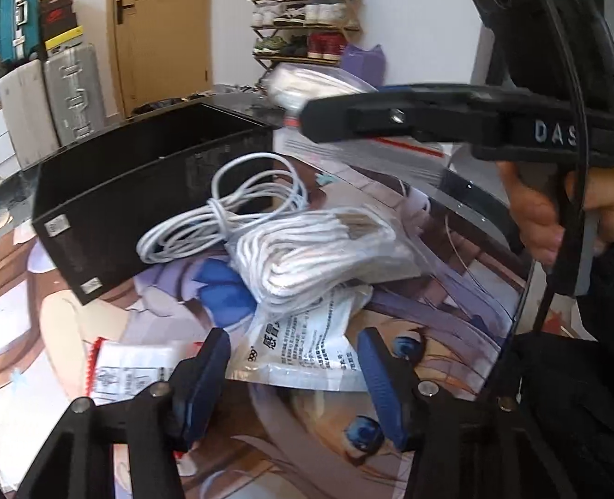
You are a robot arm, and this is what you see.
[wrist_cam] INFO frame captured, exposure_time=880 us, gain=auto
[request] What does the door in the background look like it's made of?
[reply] Wood, by the look of it
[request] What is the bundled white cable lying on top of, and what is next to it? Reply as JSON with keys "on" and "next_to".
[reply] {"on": "white packet with printed text", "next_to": "black box"}
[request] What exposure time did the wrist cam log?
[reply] The wrist cam logged an exposure time of 880 us.
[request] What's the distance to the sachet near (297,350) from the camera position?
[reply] 12 cm
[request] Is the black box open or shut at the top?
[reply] The black box is open at the top.
